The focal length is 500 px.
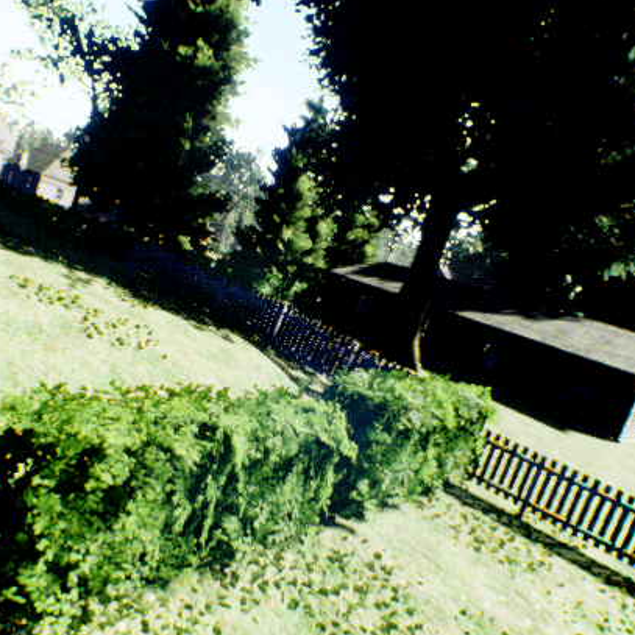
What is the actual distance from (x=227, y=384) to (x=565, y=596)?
643 cm

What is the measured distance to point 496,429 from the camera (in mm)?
18871

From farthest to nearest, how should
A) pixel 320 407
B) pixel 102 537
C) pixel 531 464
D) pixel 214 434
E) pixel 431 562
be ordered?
pixel 531 464 → pixel 431 562 → pixel 320 407 → pixel 214 434 → pixel 102 537

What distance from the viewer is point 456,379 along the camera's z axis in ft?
96.0

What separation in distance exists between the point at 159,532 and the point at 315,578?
7.46 feet

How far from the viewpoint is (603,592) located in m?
8.45

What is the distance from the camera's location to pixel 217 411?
537 cm

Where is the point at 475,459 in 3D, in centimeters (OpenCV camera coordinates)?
(329, 303, 1080)

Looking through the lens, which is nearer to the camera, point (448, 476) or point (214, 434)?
point (214, 434)

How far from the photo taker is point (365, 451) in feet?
24.1

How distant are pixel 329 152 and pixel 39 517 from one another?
3038 cm

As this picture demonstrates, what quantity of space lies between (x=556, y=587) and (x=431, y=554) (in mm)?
2169

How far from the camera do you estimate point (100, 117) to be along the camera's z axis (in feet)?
117

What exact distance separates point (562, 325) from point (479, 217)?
8085 mm

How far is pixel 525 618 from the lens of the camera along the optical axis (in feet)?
21.9

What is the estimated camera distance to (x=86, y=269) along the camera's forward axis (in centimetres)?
1233

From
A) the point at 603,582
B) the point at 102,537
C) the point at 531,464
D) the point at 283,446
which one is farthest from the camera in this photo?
the point at 531,464

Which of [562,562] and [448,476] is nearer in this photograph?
[562,562]

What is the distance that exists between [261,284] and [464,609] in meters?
33.2

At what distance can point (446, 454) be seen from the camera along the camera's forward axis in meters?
9.54

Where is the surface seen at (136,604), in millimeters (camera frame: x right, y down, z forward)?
(-1707, 2693, 4520)

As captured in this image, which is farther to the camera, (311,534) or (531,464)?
(531,464)

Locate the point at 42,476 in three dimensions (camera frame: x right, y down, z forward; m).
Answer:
(-2.07, 1.20, 3.59)
